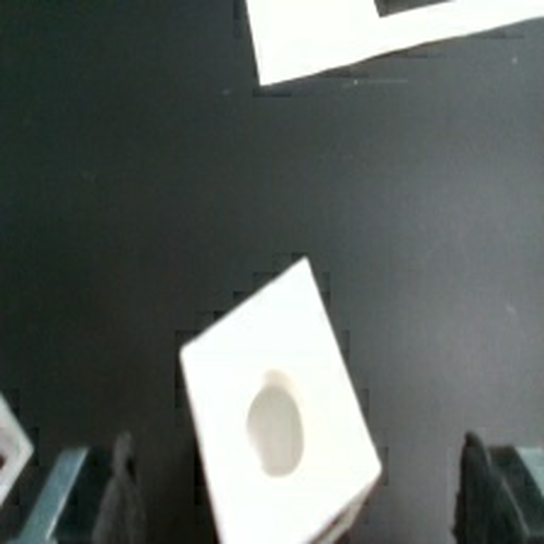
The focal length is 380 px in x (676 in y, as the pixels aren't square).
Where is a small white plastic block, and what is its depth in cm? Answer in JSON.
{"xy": [287, 452], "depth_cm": 7.6}
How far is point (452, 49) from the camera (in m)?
0.154
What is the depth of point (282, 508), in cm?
7.1
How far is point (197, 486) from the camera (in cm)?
10.2
